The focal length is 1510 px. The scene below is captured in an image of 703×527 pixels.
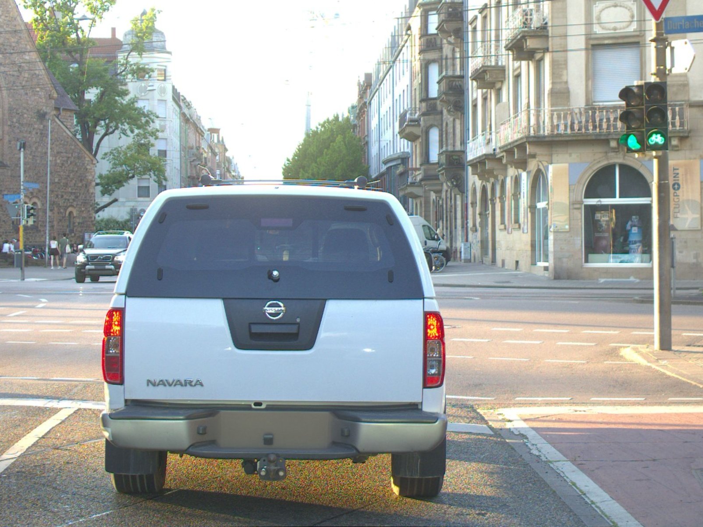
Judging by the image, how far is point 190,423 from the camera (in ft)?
23.9

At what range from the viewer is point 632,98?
160ft

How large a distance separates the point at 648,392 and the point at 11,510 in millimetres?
7288

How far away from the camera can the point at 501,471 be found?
975 cm

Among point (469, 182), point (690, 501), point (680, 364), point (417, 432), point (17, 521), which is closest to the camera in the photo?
point (417, 432)

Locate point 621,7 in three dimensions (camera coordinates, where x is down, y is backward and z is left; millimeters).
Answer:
(-8222, -48779, -8716)

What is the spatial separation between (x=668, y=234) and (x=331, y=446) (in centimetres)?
4217

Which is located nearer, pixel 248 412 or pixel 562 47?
pixel 248 412

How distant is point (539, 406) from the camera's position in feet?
42.7

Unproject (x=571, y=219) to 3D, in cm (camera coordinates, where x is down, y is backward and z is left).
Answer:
(-144, -4943, -720)

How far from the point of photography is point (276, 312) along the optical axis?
282 inches

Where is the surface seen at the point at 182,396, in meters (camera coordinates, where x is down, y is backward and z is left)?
(0.64, -7.34, 0.82)

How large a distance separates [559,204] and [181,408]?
143 feet

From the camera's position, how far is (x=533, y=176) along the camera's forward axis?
5672 cm

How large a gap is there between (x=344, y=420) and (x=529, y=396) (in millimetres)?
6613

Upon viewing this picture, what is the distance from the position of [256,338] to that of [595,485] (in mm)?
2744

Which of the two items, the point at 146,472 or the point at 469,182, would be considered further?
the point at 469,182

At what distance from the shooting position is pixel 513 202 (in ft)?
202

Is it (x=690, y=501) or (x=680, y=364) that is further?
(x=680, y=364)

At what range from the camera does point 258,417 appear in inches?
292

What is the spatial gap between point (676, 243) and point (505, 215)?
661 inches

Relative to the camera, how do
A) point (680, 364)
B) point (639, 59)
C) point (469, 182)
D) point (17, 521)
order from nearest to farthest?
point (17, 521) < point (680, 364) < point (639, 59) < point (469, 182)

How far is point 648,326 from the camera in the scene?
22.7 m
